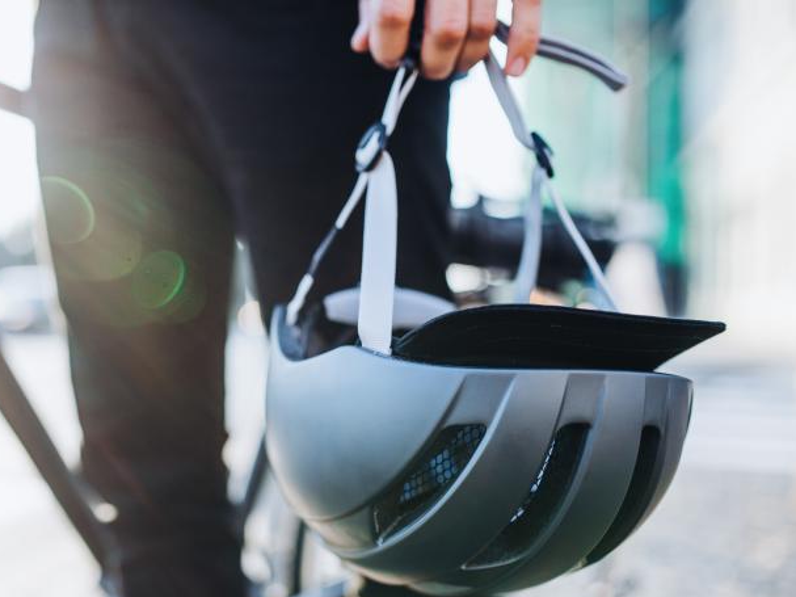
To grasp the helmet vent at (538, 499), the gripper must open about 2.1 cm.
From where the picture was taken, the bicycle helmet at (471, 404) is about 63.8 cm away.
